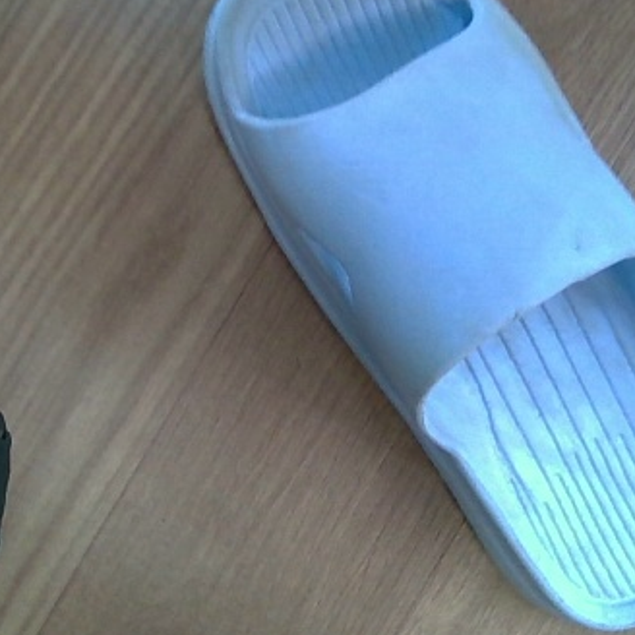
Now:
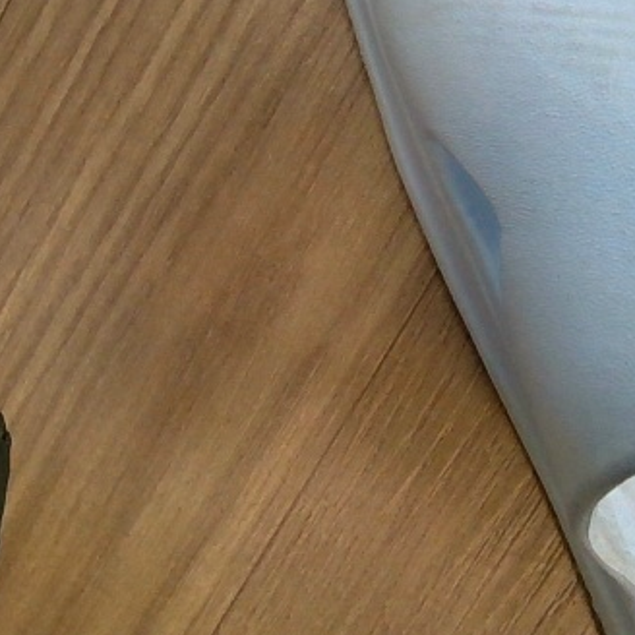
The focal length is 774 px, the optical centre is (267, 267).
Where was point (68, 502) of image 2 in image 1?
[21, 406]
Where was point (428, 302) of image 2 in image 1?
[265, 264]
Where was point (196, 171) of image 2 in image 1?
[116, 180]
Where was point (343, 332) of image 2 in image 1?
[211, 285]
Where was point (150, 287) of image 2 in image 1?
[83, 256]
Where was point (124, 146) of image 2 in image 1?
[67, 162]
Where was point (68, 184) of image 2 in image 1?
[27, 187]
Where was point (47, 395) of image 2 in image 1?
[8, 332]
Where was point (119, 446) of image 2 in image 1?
[59, 365]
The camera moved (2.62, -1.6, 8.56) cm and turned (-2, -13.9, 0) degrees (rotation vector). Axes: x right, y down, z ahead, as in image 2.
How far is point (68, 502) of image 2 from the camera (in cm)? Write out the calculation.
Match in image 1: (21, 406)
Lens distortion: small
Corrected for the turn = (21, 406) rotated by (2, 13.9, 0) degrees = (217, 373)
Disparity in x = 217 - 68 = 149 px
Pixels from centre = 217 - 267 = -50 px
Depth = (focal length * move right - pixels from centre * move ahead) / disparity = (774 * 2.62 - (-50) * 8.56) / 149 = (2027.88 - (-428)) / 149 = 2455.88 / 149 = 16.5 cm
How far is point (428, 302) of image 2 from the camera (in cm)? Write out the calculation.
Match in image 1: (265, 264)
Lens distortion: small
Corrected for the turn = (265, 264) rotated by (2, 13.9, 0) degrees = (457, 236)
Disparity in y = 236 - 302 = -66 px
Pixels from centre = 236 - 267 = -31 px
Depth = (focal length * move down - pixels from centre * move ahead) / disparity = (774 * (-1.6) - (-31) * 8.56) / (-66) = (-1238.4 - (-265.36)) / (-66) = -973.04 / (-66) = 14.7 cm
